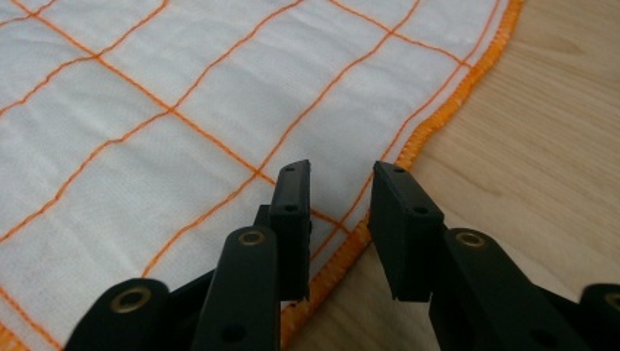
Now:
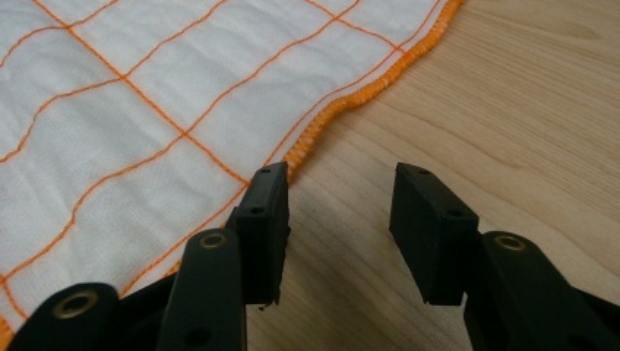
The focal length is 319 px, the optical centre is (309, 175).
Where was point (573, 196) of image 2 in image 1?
[556, 226]
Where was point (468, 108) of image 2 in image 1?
[449, 130]
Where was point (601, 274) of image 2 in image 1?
hidden
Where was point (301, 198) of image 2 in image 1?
hidden
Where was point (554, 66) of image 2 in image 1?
[538, 83]
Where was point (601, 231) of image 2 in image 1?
[584, 264]
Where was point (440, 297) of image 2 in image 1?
on the gripper
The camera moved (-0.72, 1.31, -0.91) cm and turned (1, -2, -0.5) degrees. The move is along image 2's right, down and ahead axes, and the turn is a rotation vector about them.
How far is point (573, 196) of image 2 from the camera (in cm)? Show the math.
Same point in image 1: (556, 226)
Lens distortion: small
Corrected for the turn = (556, 226) rotated by (-1, 2, 0.5) degrees = (575, 236)
Disparity in y = 236 − 196 = 40 px
Pixels from centre = 236 − 175 = 61 px
Depth = (focal length × move down − pixels from centre × move ahead) ÷ disparity = (319 × 1.31 − 61 × (-0.91)) ÷ 40 = (417.89 − (-55.51)) ÷ 40 = 473.4 ÷ 40 = 11.8 cm
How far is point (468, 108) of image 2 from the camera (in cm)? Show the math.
Same point in image 1: (449, 130)
Lens distortion: small
Corrected for the turn = (449, 130) rotated by (-1, 2, 0.5) degrees = (463, 136)
Disparity in y = 136 − 108 = 28 px
Pixels from centre = 136 − 175 = -39 px
Depth = (focal length × move down − pixels from centre × move ahead) ÷ disparity = (319 × 1.31 − (-39) × (-0.91)) ÷ 28 = (417.89 − 35.49) ÷ 28 = 382.4 ÷ 28 = 13.7 cm
